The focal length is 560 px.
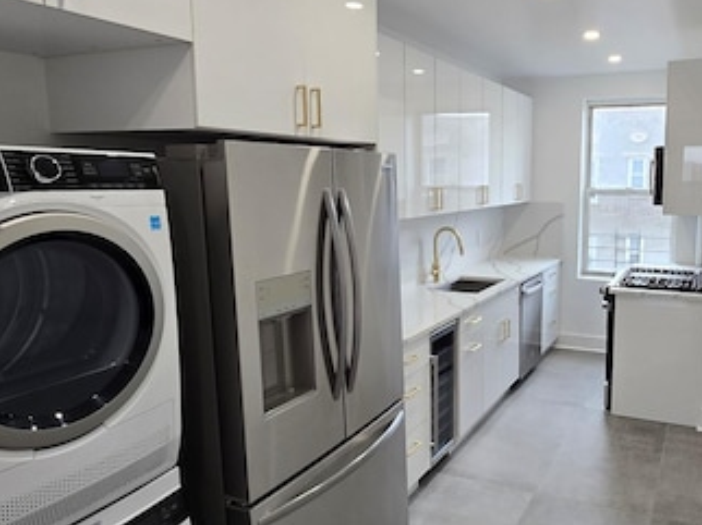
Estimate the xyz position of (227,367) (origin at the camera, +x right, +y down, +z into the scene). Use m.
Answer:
(-0.30, 0.29, 1.67)

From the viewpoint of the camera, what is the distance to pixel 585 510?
2525 mm

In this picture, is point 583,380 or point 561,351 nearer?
point 583,380

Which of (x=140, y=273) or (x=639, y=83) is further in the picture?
(x=639, y=83)

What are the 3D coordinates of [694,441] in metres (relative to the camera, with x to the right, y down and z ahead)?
(2.08, 1.09, 3.00)

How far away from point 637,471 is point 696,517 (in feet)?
1.45

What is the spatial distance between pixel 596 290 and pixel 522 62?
213cm

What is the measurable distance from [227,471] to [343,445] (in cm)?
43

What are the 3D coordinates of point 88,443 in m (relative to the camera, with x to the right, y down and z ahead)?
(-0.51, 0.37, 1.34)

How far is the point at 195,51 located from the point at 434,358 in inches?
72.0

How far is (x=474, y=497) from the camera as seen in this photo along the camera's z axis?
109 inches

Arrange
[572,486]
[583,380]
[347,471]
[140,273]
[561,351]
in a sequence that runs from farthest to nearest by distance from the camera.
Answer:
1. [561,351]
2. [583,380]
3. [572,486]
4. [347,471]
5. [140,273]

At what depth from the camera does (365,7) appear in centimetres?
223

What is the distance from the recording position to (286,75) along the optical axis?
1914 millimetres

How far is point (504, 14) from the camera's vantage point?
9.62 ft

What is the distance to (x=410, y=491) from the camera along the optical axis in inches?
110

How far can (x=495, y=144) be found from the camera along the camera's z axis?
4.06 m

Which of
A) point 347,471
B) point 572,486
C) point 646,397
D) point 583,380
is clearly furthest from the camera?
point 583,380

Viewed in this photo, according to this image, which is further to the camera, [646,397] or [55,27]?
[646,397]

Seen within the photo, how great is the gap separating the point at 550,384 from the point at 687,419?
1.08m

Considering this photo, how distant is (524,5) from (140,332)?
7.92 feet

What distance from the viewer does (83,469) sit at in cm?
134

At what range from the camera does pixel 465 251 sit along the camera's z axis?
14.5 feet
